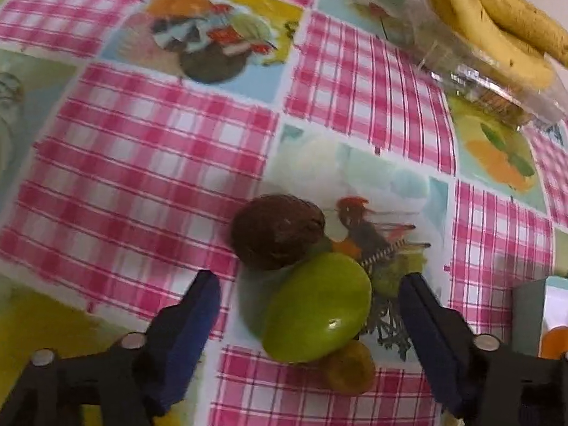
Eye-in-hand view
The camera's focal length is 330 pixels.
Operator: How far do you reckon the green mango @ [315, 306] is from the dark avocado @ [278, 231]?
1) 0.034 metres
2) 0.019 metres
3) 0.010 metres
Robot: 1)
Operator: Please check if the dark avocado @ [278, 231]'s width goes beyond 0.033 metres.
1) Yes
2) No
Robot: 1)
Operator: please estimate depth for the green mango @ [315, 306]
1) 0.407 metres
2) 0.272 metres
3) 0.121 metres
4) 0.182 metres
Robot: 3)
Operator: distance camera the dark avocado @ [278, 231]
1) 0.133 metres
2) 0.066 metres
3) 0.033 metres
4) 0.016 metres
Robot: 1)
